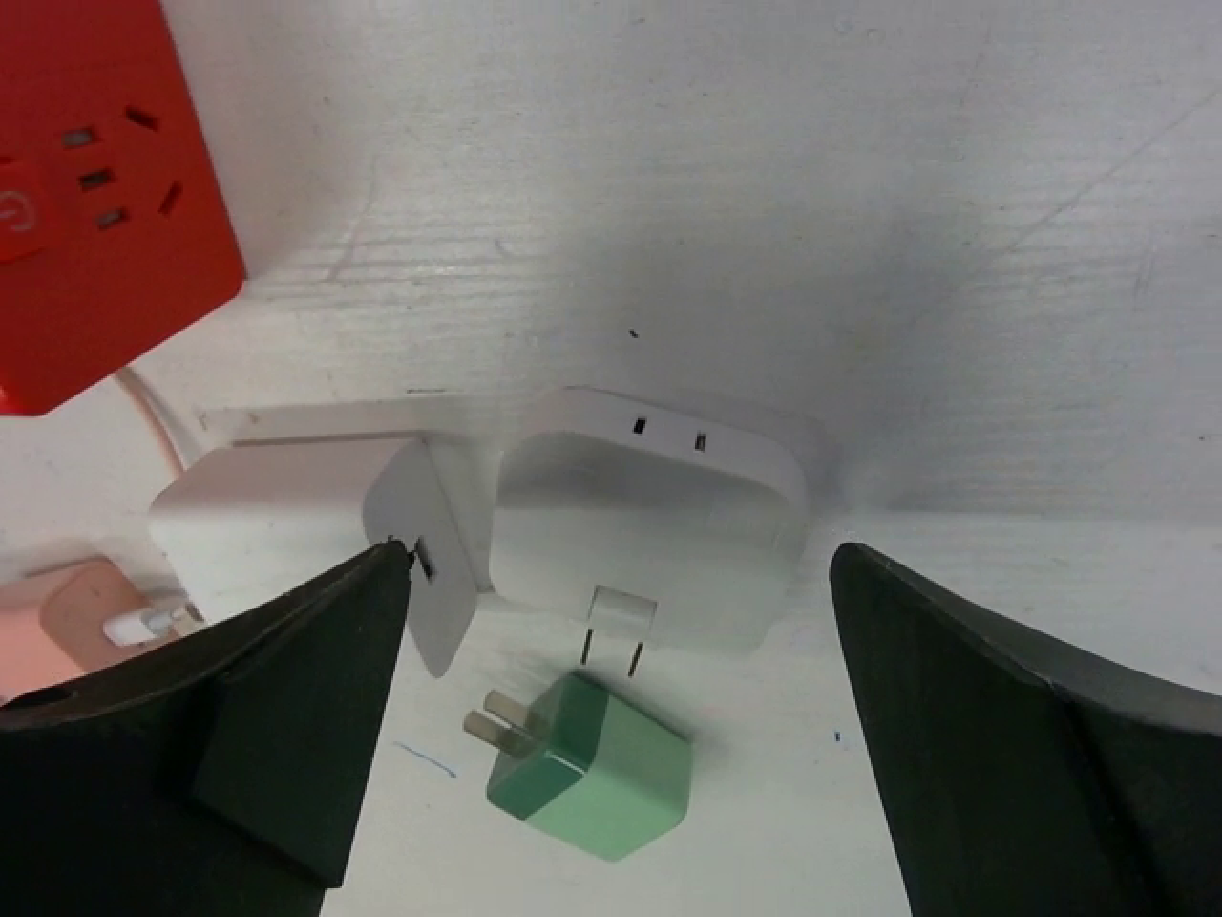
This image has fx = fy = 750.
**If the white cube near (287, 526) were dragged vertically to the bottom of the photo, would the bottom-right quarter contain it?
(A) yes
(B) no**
B

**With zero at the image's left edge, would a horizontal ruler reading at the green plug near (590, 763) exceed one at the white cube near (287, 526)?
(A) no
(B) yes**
B

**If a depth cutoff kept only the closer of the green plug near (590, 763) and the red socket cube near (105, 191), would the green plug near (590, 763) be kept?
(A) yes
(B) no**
B

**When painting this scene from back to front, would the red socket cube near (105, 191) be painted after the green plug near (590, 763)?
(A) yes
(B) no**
A

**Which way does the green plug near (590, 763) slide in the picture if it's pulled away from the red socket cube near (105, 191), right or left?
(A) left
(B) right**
B

